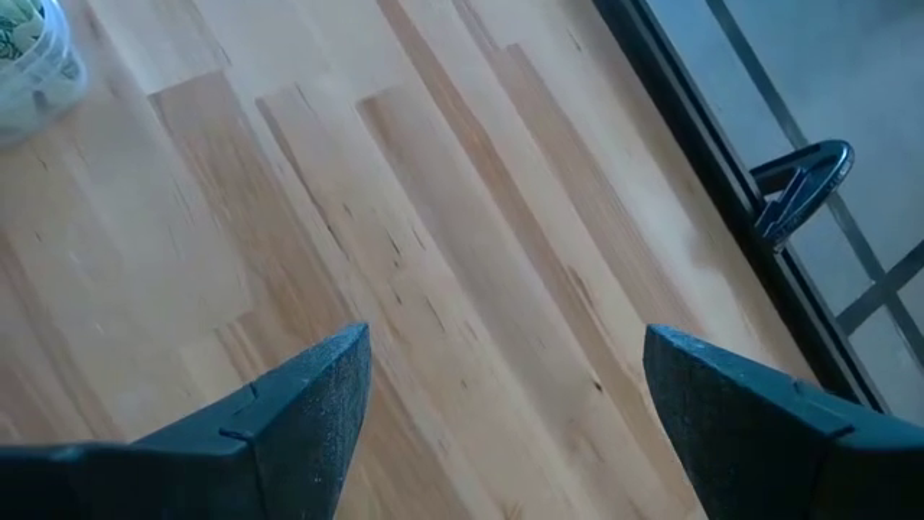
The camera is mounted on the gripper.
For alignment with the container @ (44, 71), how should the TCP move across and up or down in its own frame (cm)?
18.3 centimetres left and 6.2 centimetres up
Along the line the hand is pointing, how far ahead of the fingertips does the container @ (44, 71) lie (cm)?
Approx. 10.6 centimetres
